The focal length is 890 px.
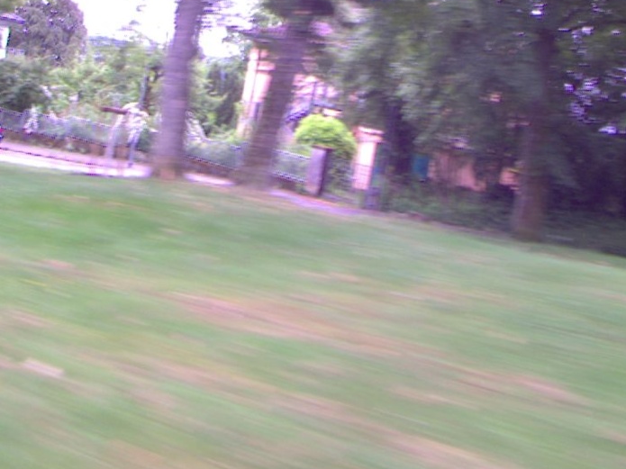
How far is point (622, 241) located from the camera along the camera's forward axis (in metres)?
25.5

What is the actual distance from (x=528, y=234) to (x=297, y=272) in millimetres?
15124

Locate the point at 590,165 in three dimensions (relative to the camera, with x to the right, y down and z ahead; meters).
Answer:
(8.57, -2.06, 27.31)

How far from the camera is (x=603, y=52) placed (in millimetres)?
23971

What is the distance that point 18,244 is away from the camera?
7.69m

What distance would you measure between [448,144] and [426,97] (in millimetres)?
4401

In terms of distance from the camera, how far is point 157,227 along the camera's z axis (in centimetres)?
862

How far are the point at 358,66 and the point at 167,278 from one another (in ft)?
46.4

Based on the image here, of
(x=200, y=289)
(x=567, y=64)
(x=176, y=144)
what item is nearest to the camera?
(x=200, y=289)

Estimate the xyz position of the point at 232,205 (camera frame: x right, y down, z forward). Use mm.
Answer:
(-945, -332, 10472)

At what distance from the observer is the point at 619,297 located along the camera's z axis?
22.9ft

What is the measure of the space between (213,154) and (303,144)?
3994mm

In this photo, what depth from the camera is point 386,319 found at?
602cm

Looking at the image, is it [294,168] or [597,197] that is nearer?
[597,197]

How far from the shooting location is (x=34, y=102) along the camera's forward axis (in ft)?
151

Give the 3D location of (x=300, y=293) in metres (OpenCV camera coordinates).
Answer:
(-0.09, 0.41, 6.64)

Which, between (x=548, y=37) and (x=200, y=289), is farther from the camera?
(x=548, y=37)

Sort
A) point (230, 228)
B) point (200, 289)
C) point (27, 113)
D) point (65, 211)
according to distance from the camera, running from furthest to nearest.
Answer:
point (27, 113) → point (65, 211) → point (230, 228) → point (200, 289)

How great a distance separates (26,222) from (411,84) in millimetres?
17129

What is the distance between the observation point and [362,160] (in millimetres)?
37522

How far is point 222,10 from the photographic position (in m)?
12.6

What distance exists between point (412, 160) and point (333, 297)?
24.8m

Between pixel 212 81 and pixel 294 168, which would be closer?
pixel 294 168
